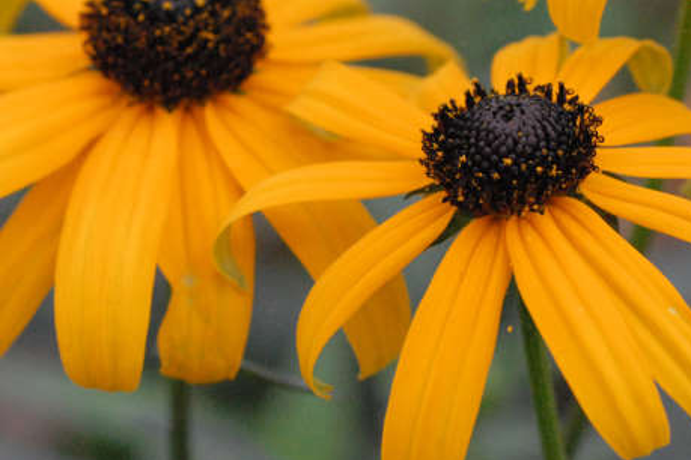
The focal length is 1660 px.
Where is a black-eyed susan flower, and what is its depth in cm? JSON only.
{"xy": [529, 229], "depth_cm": 14.1}
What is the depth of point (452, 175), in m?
0.143
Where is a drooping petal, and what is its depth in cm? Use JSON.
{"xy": [307, 221], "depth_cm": 15.4}
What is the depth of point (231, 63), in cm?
16.6
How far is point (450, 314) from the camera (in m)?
0.136
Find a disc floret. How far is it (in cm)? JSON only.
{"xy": [173, 27], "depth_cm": 16.3}
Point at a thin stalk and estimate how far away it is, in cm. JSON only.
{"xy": [639, 232], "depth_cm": 15.8}
